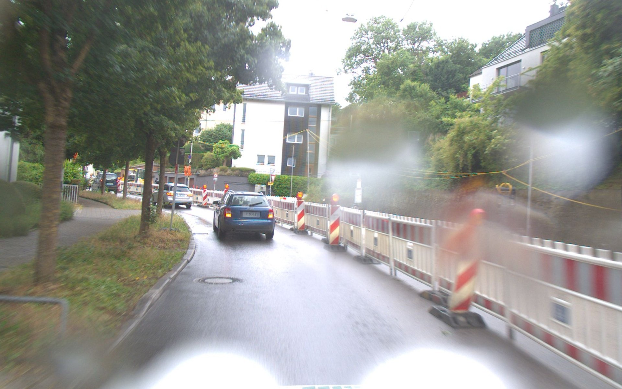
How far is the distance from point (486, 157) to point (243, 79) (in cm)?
1272

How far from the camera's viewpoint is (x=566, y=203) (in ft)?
57.4

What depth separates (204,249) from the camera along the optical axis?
12706 millimetres

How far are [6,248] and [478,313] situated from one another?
947 centimetres

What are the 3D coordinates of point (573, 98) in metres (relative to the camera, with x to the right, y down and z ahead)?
(7.88, -2.71, 16.02)

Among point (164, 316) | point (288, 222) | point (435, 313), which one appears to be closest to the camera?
point (164, 316)

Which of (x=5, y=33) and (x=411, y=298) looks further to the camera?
(x=411, y=298)

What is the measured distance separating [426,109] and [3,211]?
183 ft

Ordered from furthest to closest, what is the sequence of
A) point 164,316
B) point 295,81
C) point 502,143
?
point 295,81, point 502,143, point 164,316

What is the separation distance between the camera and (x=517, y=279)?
5.53 metres

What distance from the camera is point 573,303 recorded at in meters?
4.52

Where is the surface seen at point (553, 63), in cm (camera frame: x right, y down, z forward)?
(806, -412, 1775)

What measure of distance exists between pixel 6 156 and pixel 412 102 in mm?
48010

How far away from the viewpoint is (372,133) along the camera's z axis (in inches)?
2348

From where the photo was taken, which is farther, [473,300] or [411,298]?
[411,298]

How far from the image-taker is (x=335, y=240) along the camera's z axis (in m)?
14.1

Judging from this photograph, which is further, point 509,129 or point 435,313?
point 509,129

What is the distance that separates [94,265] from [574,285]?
23.4ft

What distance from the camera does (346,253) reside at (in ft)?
42.0

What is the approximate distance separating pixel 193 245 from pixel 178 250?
1.91 metres

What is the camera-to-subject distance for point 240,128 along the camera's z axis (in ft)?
186

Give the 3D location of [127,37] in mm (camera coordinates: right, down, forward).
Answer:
(-2462, -1912, 6814)

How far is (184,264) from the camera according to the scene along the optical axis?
9.84 m
